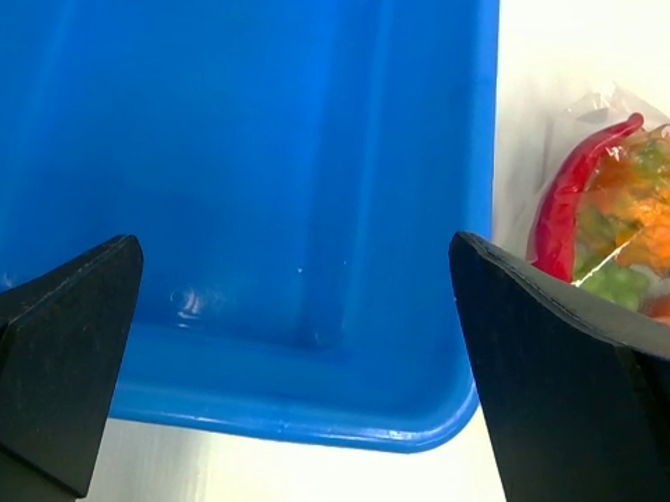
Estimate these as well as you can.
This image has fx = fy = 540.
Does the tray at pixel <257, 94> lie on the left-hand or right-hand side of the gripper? Left
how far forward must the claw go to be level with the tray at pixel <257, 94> 23.0 centimetres
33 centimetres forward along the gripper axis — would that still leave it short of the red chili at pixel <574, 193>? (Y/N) N
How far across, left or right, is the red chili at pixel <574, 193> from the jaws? Right by 19.6 centimetres
